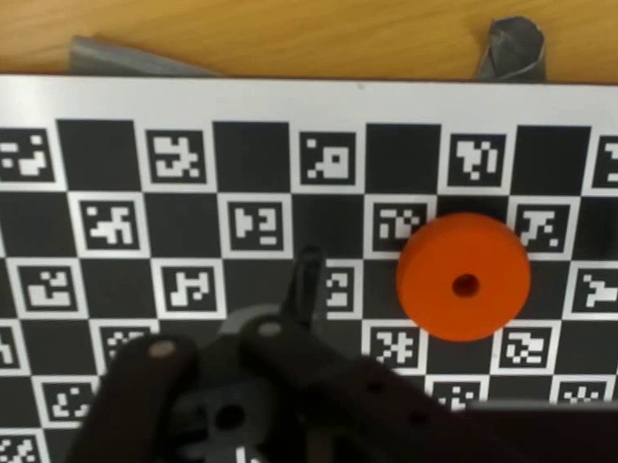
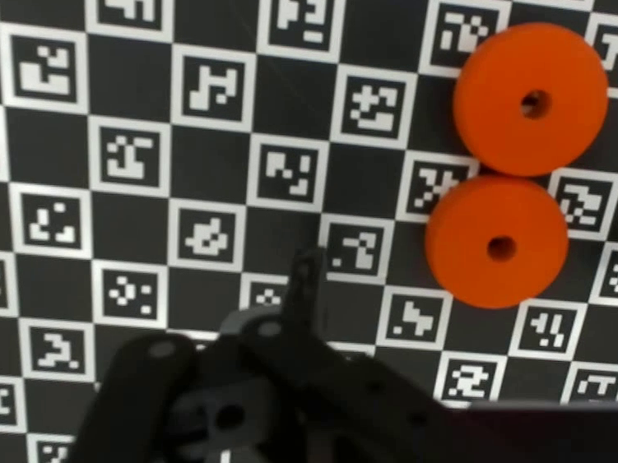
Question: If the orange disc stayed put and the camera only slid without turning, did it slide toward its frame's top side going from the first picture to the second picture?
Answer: No.

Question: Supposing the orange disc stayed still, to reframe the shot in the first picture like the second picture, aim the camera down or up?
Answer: Down.

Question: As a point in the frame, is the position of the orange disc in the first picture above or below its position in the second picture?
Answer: Below.

